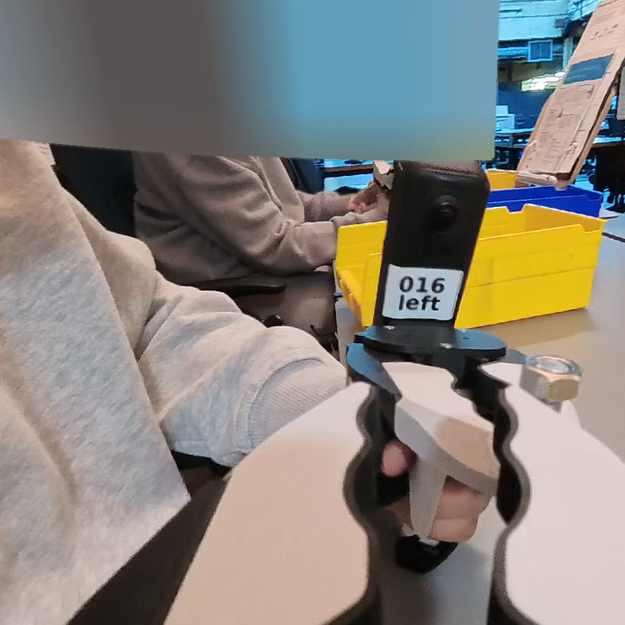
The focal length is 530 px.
am i right that the spot at pixel (538, 192) is further from camera than the spot at pixel (565, 314)
Answer yes or no. Yes
So how far away from us is the spot at pixel (384, 438) in this picture? Reply in plain English. Around 7.6 in.
Estimate the distance between the camera and the spot at pixel (164, 567). Reply in plain English. Looks like 3.1 in.
How far is the spot at pixel (333, 401) from where the picture was taken? Reply in plain English. 4.7 in, roughly.
What's farther from the viewpoint: the spot at pixel (550, 391) or the spot at pixel (618, 223)? Reply in plain English. I think the spot at pixel (618, 223).
What's the straight distance from the spot at pixel (164, 567) over to the spot at pixel (565, 314)? Reply in plain English. I'd say 25.0 in.
distance the spot at pixel (550, 391) and the spot at pixel (333, 401)
Reply in plain English. It's about 2.3 in.
